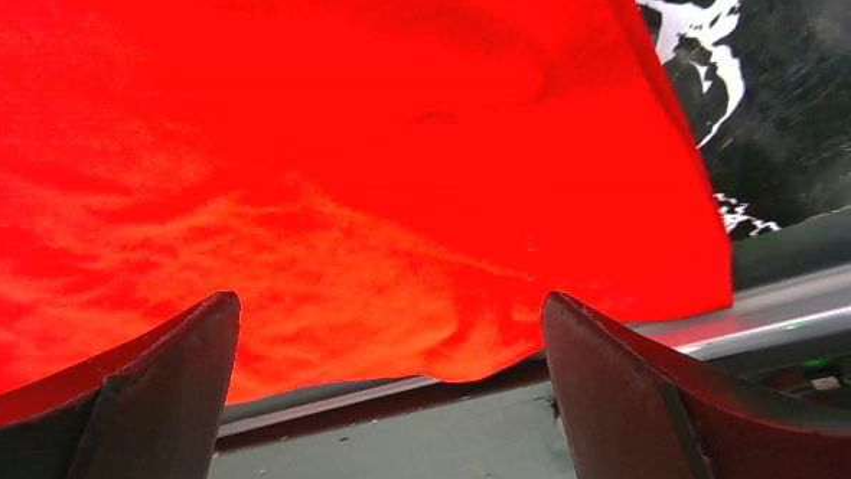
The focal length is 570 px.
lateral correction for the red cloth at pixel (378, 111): left: 0.3 cm
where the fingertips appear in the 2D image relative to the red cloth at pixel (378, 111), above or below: below
